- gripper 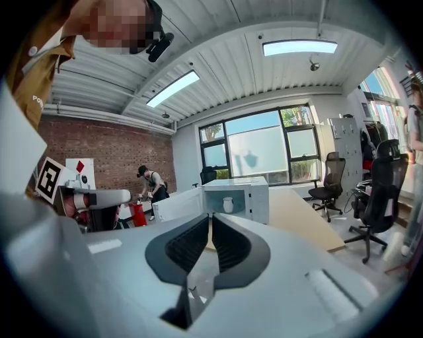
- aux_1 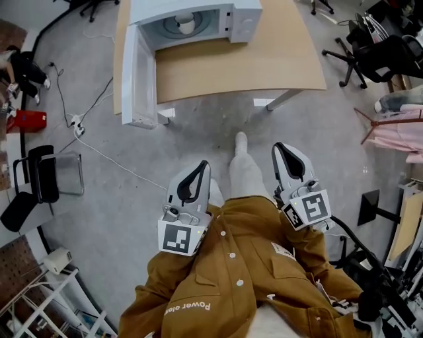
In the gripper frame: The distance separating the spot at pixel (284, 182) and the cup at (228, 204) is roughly 2.5 meters.
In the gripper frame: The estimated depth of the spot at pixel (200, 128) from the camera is 3.4 meters.
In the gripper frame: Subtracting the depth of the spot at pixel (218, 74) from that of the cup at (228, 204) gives -0.9 meters.
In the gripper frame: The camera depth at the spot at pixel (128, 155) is 2.2 meters.
